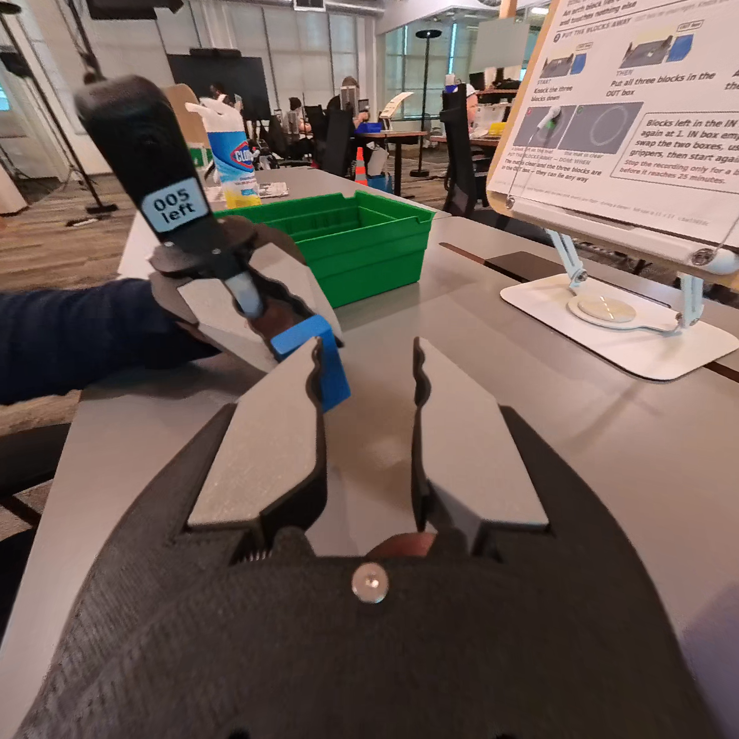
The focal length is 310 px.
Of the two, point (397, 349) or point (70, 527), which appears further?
point (397, 349)

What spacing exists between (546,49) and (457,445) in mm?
465

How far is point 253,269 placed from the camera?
201 millimetres

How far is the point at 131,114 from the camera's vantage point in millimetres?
162

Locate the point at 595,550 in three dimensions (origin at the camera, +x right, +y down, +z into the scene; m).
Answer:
(0.042, 0.034, 0.058)

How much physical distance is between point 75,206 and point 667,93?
6383mm

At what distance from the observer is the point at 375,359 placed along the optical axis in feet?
1.130

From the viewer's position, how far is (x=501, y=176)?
0.379m

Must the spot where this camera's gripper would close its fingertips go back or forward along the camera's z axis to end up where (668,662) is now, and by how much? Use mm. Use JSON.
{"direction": "back", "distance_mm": 108}

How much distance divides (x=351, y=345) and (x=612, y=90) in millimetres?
338

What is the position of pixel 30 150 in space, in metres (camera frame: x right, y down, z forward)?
(-5.156, -3.325, 4.712)

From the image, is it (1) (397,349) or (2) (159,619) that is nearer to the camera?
(2) (159,619)

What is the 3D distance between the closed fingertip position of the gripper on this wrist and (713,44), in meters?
0.340

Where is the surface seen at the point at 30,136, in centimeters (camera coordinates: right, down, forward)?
(-508.7, -349.4, 464.9)

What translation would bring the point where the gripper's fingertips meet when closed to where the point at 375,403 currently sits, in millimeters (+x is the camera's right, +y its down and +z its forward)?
(6, 47, 139)

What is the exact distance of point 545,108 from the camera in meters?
0.332

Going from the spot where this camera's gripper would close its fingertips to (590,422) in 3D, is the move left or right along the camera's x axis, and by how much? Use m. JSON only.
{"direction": "right", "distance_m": 0.192}

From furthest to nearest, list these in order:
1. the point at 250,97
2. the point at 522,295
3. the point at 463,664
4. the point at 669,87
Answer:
the point at 250,97 → the point at 522,295 → the point at 669,87 → the point at 463,664

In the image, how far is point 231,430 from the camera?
0.083 m

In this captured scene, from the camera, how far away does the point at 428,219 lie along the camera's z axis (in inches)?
17.44

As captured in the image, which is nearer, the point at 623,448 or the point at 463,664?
the point at 463,664

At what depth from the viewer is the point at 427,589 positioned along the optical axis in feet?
0.161

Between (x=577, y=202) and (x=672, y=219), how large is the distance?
83 mm

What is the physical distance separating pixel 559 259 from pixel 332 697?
66.8 centimetres

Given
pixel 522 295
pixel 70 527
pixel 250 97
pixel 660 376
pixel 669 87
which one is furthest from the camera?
pixel 250 97

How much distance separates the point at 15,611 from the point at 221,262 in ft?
0.765

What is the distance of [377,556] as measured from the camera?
182mm
